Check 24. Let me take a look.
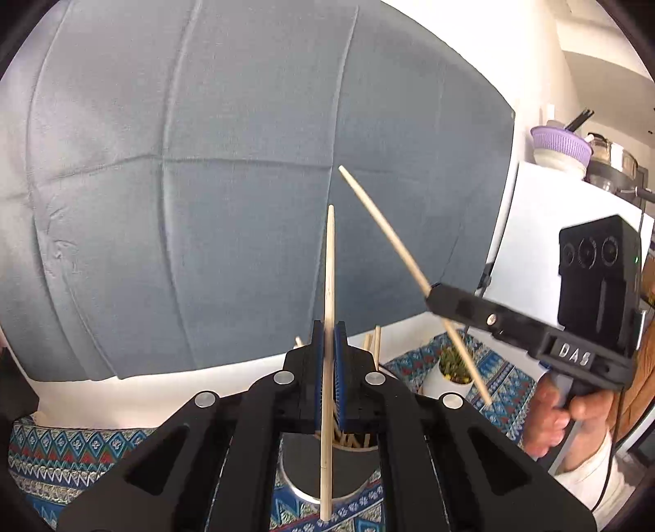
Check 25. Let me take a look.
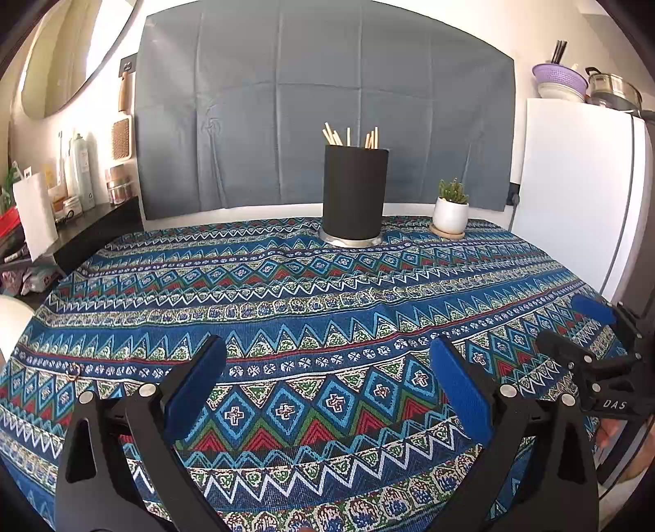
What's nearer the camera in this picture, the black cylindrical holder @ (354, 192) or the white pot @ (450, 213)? black cylindrical holder
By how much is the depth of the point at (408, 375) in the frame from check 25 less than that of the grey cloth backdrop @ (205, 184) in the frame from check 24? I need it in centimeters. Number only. 5.5
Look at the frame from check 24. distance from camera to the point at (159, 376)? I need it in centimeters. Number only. 30.9
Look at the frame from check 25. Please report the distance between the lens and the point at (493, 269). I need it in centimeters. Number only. 35.9
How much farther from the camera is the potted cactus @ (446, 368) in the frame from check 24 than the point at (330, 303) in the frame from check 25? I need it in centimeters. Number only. 5.0
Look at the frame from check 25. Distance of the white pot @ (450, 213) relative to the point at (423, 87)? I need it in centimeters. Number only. 38.4
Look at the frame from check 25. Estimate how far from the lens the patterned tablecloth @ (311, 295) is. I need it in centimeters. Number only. 29.0
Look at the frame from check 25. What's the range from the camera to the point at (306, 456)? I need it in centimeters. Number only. 12.7
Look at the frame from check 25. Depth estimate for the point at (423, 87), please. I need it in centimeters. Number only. 52.4
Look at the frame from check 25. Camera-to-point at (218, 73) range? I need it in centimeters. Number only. 42.6
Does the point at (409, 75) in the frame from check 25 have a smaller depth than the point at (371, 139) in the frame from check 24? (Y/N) N
